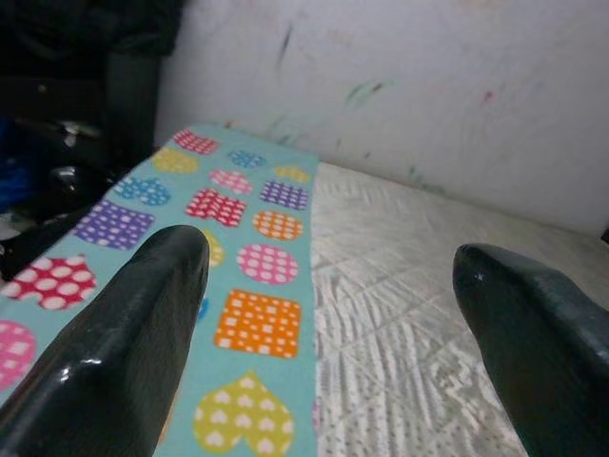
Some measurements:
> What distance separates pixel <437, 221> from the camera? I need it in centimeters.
125.8 centimeters from the camera.
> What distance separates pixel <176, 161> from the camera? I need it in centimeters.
105.2 centimeters from the camera.
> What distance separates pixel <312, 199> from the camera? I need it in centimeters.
112.7 centimeters from the camera.
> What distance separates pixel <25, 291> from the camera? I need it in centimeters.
57.4 centimeters from the camera.
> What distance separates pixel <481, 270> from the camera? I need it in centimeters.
8.9 centimeters from the camera.
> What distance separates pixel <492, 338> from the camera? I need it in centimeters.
8.3 centimeters from the camera.
